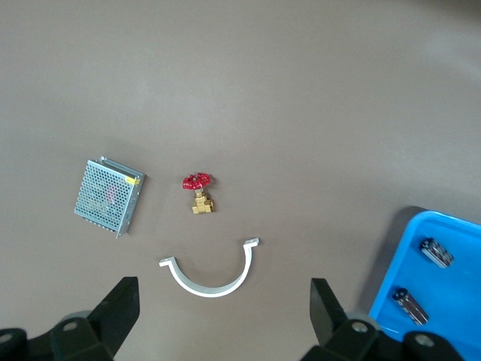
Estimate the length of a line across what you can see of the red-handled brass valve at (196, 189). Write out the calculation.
Actual span ≈ 7.2 cm
Edge pixels: (195, 175), (200, 213)
Apparent span = sqrt((200 - 195)^2 + (213 - 175)^2) = 38 px
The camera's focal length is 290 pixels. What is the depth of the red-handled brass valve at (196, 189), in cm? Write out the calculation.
Distance from the camera = focal length * actual span / apparent span = 290 * 7.2 / 38 = 54.9 cm
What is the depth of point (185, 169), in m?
0.56
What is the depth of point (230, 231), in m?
0.56
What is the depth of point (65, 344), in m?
0.09
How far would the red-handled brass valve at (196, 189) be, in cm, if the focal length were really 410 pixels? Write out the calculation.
Distance from the camera = focal length * actual span / apparent span = 410 * 7.2 / 38 = 77.7 cm
